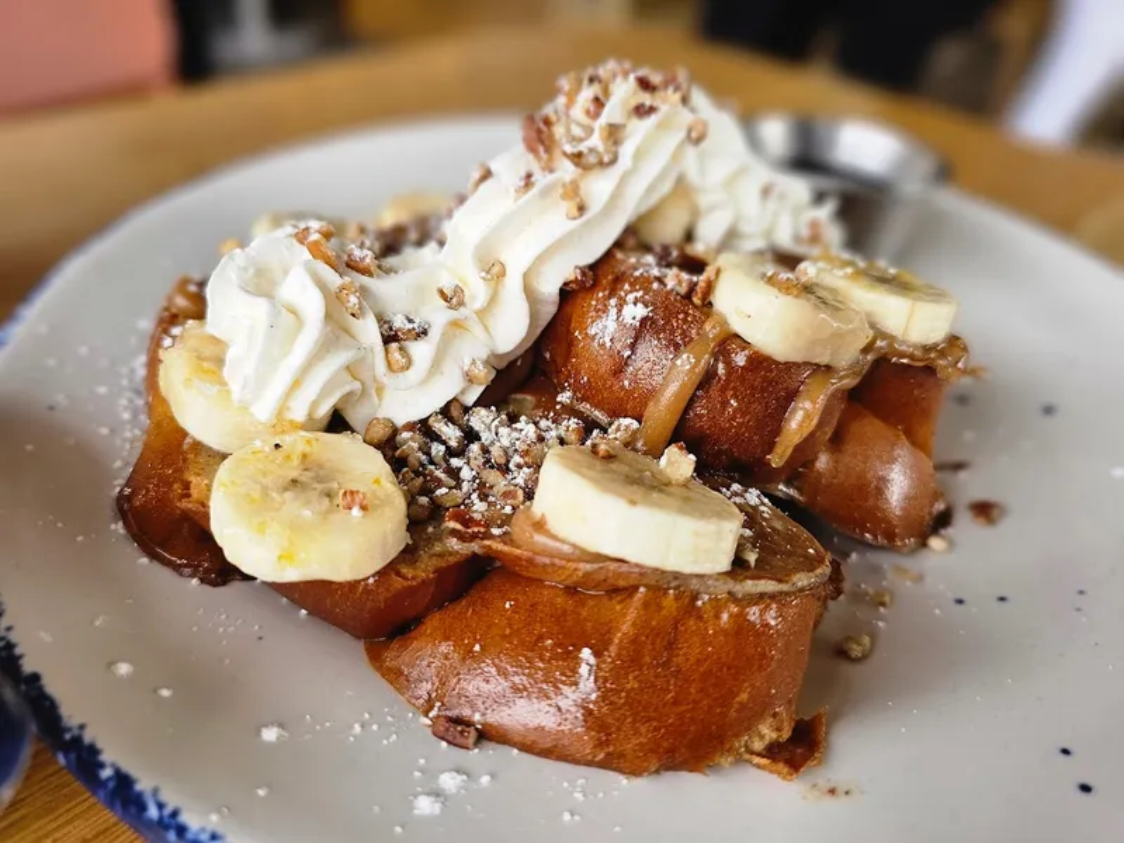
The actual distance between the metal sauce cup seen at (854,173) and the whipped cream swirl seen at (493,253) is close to 17.3 centimeters.
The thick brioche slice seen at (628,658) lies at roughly 26.2 centimeters from the camera.
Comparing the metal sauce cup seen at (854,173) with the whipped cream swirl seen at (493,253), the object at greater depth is the metal sauce cup.
